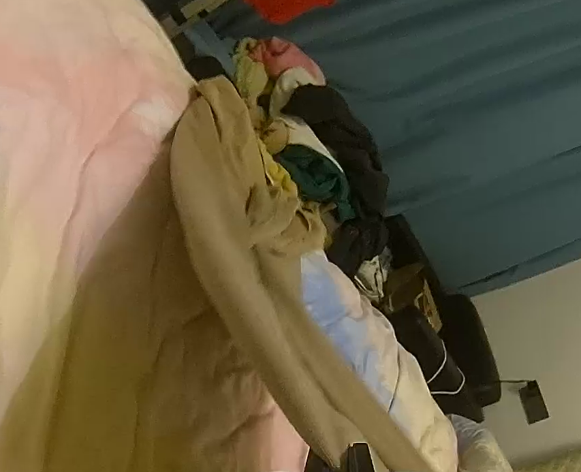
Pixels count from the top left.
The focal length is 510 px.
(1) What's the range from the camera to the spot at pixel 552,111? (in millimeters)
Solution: About 1679 millimeters.
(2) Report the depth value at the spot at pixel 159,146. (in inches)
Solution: That's 20.4 inches.
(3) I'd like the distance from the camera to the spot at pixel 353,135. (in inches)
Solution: It's roughly 54.8 inches from the lens.
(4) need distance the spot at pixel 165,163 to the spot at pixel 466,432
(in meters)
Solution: I'd say 1.155 meters.
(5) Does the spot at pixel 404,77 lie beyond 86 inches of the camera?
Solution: nope
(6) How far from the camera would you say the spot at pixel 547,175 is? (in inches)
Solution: About 73.2 inches.
